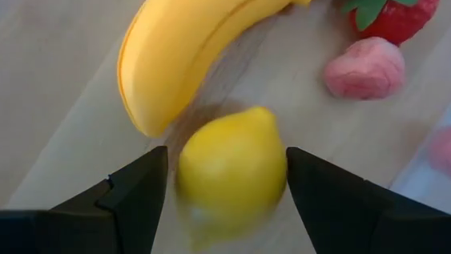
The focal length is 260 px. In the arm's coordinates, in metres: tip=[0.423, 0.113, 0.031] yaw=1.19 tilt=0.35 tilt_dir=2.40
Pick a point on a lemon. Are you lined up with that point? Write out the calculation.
Lemon: pixel (233, 171)
Going straight down, the gripper lands at: (228, 157)
Offset right in the picture ≈ -0.001 m
Offset up in the picture ≈ -0.002 m
Picture right, in the arm's axes = (cos(yaw), sin(yaw)) = (cos(1.19), sin(1.19)) = (0.372, 0.928)
Picture up, in the arm's axes = (-sin(yaw), cos(yaw)) = (-0.928, 0.372)
Move = offset right * picture right + offset up * picture up = -0.001 * (0.372, 0.928) + (-0.002) * (-0.928, 0.372) = (0.001, -0.002) m
New position = tip + move = (0.423, 0.113) + (0.001, -0.002) = (0.424, 0.111) m
Length of the move = sqrt(0.001^2 + (-0.002)^2) = 0.002 m
Lined up (within 0.02 m)? 0.002 < 0.02, so yes
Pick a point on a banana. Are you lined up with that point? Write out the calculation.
Banana: pixel (195, 33)
Going straight down, the gripper lands at: (228, 157)
Offset right in the picture ≈ -0.014 m
Offset up in the picture ≈ 0.047 m
Picture right, in the arm's axes = (cos(yaw), sin(yaw)) = (cos(1.19), sin(1.19)) = (0.372, 0.928)
Picture up, in the arm's axes = (-sin(yaw), cos(yaw)) = (-0.928, 0.372)
Move = offset right * picture right + offset up * picture up = -0.014 * (0.372, 0.928) + 0.047 * (-0.928, 0.372) = (-0.049, 0.004) m
New position = tip + move = (0.423, 0.113) + (-0.049, 0.004) = (0.374, 0.117) m
Length of the move = sqrt((-0.049)^2 + 0.004^2) = 0.049 m
Lined up (within 0.02 m)? 0.049 >= 0.02, so no
